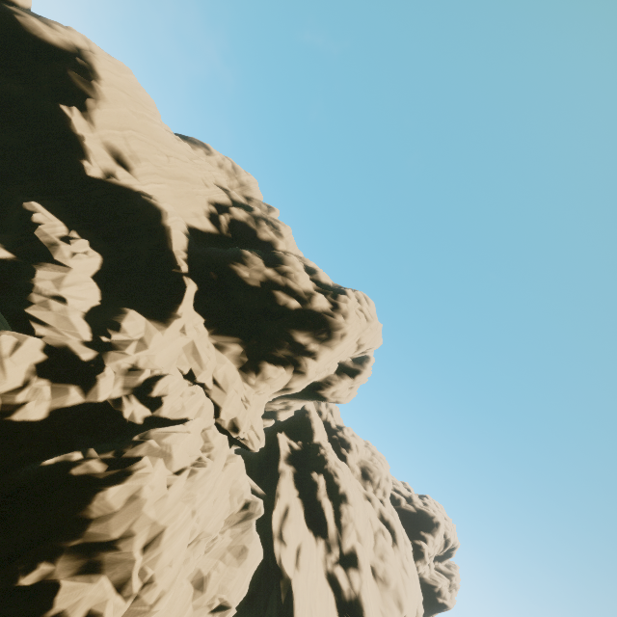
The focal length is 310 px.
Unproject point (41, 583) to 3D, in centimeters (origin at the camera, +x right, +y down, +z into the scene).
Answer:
(-995, 1027, 1152)

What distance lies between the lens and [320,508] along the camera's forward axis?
109 ft

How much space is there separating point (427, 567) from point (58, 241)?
74.8 meters

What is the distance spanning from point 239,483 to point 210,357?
7.56m

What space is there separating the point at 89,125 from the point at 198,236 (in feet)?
32.6

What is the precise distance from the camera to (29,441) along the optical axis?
12.1 meters

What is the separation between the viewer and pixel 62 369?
13188mm

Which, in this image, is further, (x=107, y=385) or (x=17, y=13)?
(x=17, y=13)

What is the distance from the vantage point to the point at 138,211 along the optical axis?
21.2m

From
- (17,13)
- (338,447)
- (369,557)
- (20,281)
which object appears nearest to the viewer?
(20,281)

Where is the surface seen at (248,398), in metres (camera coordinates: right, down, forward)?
(-4.04, 6.05, 20.70)

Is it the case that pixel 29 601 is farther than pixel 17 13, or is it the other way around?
pixel 17 13

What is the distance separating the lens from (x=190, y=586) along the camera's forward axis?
17875 mm

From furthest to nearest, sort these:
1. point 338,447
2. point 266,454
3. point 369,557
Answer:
point 338,447 > point 266,454 > point 369,557

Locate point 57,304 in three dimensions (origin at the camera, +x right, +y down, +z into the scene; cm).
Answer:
(-1187, -21, 1459)

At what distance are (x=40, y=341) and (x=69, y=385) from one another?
87.8 inches

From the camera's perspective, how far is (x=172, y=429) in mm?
13953

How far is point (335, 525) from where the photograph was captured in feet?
107

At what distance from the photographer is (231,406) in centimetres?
1875

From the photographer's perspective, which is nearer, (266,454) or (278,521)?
(278,521)

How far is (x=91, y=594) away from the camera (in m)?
12.0

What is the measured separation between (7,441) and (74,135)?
19.2m

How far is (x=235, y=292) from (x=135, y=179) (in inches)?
443
